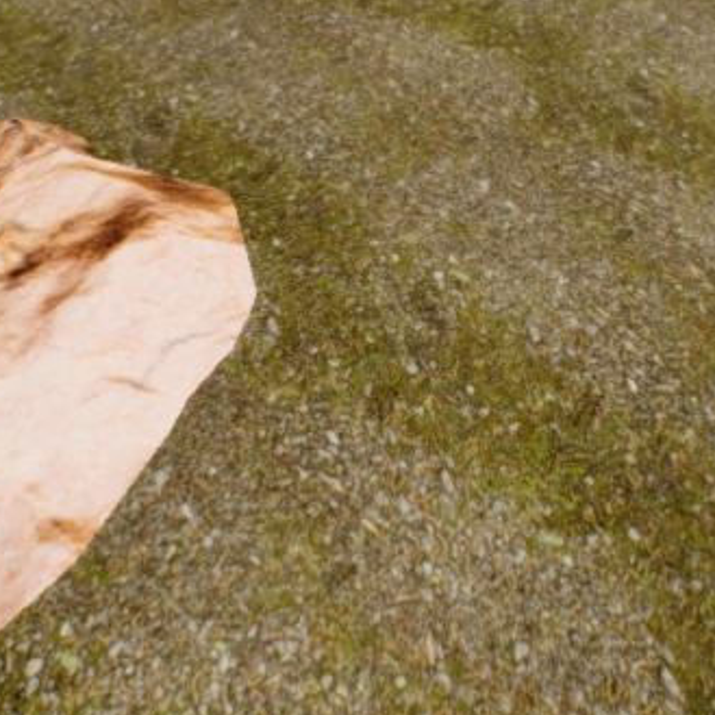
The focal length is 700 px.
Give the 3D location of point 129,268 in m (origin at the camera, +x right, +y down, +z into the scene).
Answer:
(-1.47, -0.62, 4.78)

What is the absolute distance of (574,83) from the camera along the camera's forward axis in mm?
5865

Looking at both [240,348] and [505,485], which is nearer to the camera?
[505,485]

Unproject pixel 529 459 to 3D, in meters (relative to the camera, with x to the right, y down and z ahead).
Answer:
(1.07, 0.61, 4.28)

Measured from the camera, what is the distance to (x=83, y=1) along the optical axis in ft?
23.5

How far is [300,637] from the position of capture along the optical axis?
3793mm

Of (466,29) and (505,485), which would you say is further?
(466,29)

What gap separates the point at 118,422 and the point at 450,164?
9.97 feet

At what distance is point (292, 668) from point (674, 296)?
334 cm

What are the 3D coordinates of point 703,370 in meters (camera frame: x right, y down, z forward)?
(2.31, 0.09, 4.43)

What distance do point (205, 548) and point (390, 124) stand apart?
3.54 meters

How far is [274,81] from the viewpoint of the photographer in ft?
19.8

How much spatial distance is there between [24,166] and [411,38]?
3.45 metres

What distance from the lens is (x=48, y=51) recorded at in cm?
676

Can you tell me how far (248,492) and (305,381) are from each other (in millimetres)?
729

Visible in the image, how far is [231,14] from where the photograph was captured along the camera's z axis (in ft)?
21.9

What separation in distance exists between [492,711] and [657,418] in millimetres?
1918

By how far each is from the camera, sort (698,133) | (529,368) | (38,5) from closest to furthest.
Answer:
(529,368), (698,133), (38,5)

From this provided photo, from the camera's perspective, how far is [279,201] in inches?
209

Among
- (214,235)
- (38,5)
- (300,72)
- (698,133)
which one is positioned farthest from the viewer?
(38,5)

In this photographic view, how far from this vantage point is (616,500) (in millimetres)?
4113

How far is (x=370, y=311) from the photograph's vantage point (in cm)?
471

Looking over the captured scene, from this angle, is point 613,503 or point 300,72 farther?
point 300,72
